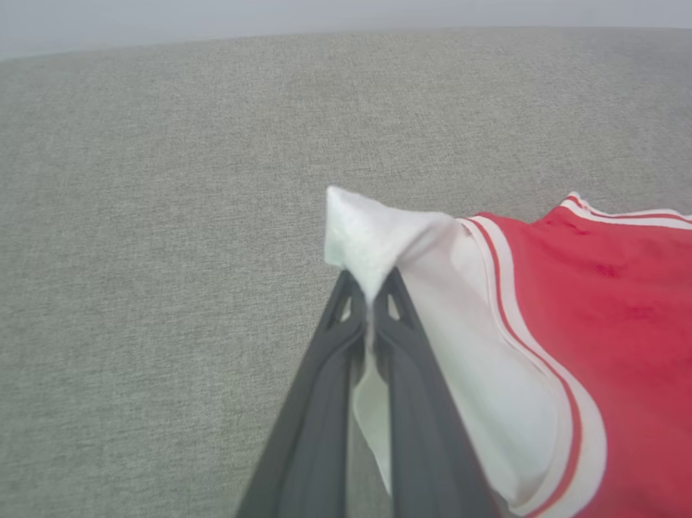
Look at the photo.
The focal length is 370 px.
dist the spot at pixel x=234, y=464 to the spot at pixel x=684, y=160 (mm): 329
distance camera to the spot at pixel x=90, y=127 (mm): 263
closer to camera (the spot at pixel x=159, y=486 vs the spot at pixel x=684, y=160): spot at pixel x=159, y=486
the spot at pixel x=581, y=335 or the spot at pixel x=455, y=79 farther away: spot at pixel x=455, y=79
